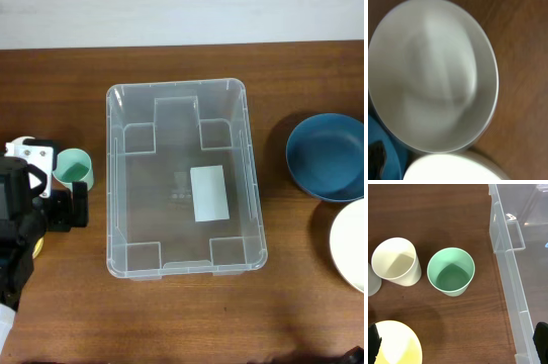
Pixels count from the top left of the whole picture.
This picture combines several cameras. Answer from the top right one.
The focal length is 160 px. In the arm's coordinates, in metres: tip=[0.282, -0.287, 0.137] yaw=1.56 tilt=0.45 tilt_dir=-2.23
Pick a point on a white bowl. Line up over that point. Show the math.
White bowl: at (433, 75)
Spot straight below the gripper: (501, 99)
Gap right in the image ≈ -0.107 m
Gap up in the image ≈ 0.031 m
Image right, in the arm's axes = (cos(yaw), sin(yaw)) = (cos(1.56), sin(1.56)) = (0.011, 1.000)
Image up, in the arm's axes = (-sin(yaw), cos(yaw)) = (-1.000, 0.011)
Move = gap right × image right + gap up × image up = -0.107 × (0.011, 1.000) + 0.031 × (-1.000, 0.011) = (-0.032, -0.107) m
Goal = tip + move = (0.282, -0.287) + (-0.032, -0.107) = (0.250, -0.394) m
Distance to move = √((-0.032)² + (-0.107)²) = 0.112 m
Lined up before the move (within 0.02 m)? 0.112 ≥ 0.02, so no
